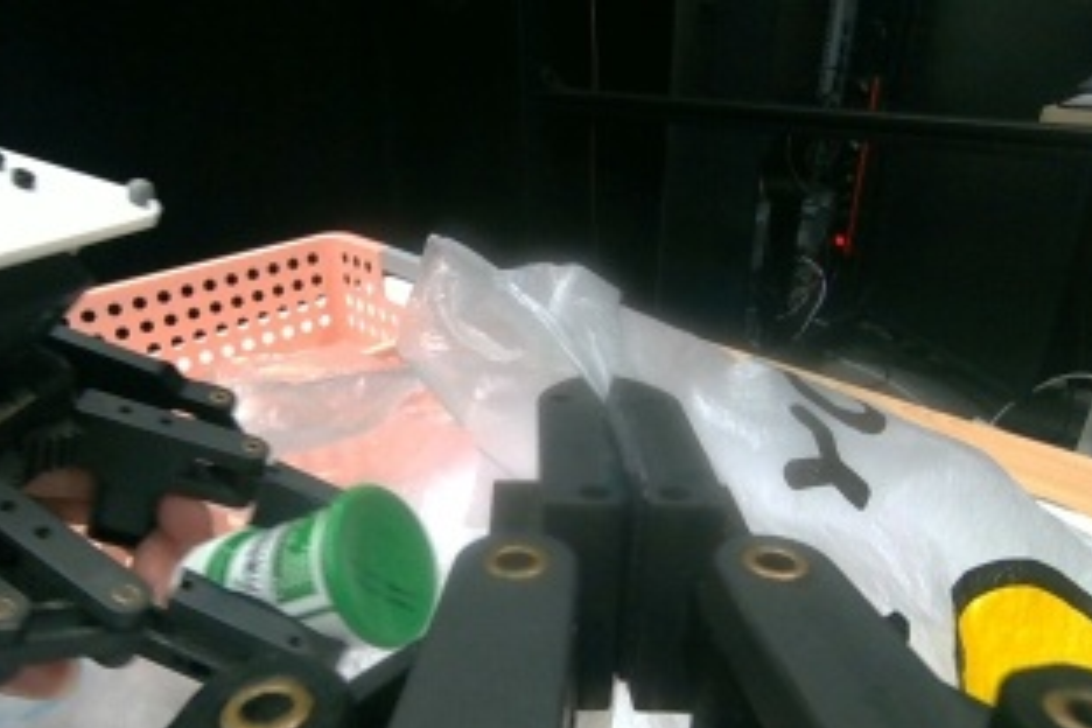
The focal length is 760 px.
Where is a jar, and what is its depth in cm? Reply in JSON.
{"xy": [330, 565], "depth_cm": 16.4}
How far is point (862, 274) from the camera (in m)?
1.94
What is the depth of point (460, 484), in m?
0.39
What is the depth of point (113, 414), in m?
0.20
